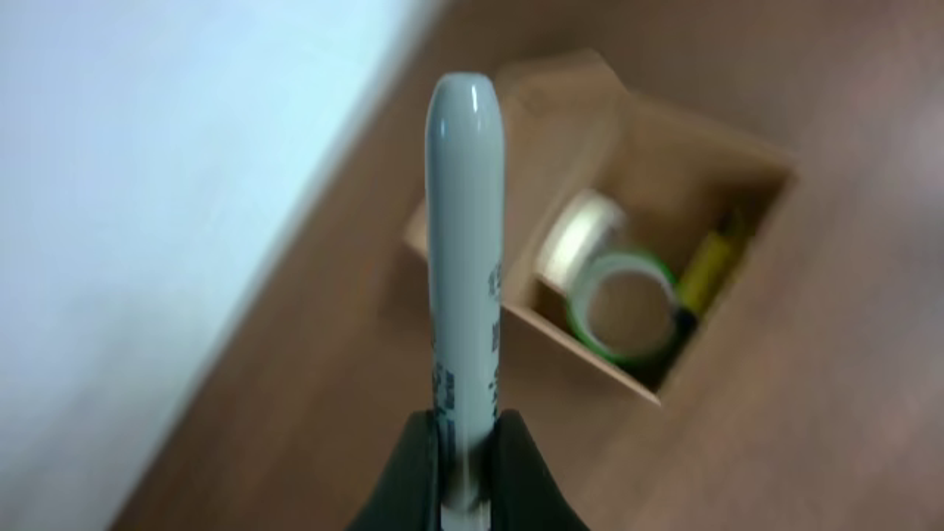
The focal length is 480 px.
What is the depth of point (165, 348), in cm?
52.1
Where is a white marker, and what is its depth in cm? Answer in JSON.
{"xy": [463, 120], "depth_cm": 6.3}
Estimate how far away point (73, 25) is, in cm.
31.3
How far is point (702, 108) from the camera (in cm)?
44.5
